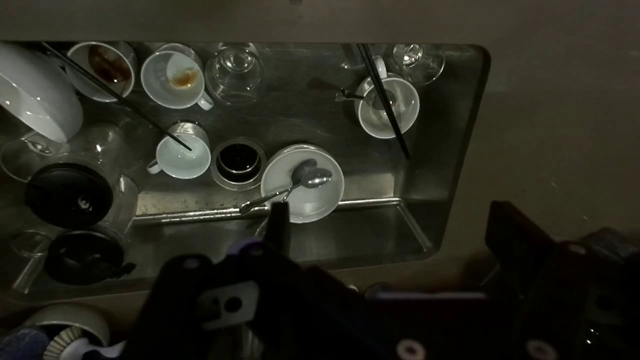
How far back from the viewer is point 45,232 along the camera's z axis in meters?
0.58

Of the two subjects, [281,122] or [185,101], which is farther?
[281,122]

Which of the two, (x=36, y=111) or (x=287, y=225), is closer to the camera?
(x=287, y=225)

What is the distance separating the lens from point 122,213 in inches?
25.06

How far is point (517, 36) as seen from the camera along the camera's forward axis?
49.1 centimetres

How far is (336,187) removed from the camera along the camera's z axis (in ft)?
2.46

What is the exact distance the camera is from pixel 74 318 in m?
0.58

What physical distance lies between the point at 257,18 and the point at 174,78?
26.8 centimetres

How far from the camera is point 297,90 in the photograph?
671mm

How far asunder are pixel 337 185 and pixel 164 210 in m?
0.37

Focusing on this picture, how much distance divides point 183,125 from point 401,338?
0.67 metres

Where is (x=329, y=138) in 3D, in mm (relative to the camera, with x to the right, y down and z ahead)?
(15, -84, 737)

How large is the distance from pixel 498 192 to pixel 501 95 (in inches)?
6.88

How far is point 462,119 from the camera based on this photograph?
1.849ft

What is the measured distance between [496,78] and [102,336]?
0.72 meters

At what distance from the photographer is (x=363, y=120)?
24.88 inches

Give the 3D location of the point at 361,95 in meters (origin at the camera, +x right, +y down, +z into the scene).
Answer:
(0.067, -0.145, 0.624)

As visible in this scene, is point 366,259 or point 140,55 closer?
point 140,55

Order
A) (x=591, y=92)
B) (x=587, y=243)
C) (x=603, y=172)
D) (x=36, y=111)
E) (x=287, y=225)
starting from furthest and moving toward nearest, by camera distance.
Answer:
1. (x=587, y=243)
2. (x=603, y=172)
3. (x=591, y=92)
4. (x=36, y=111)
5. (x=287, y=225)

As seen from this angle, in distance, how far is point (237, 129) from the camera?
0.70 m

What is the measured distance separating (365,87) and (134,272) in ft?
1.73

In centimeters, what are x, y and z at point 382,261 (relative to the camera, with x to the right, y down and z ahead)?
(11.3, 15.1, 68.5)

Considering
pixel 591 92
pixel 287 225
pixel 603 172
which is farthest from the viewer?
pixel 603 172
